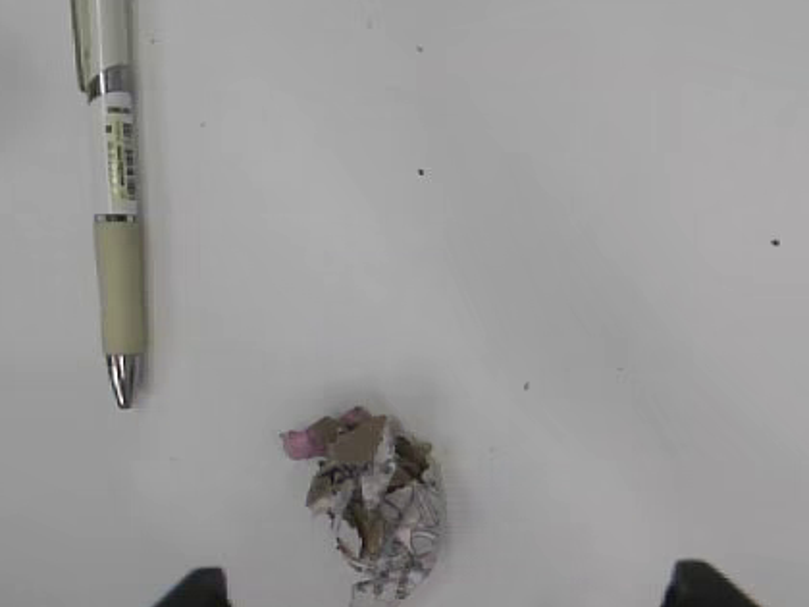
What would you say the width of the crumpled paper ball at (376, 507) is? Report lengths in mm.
35
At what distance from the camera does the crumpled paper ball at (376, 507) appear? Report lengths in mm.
267
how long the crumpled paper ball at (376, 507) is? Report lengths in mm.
54
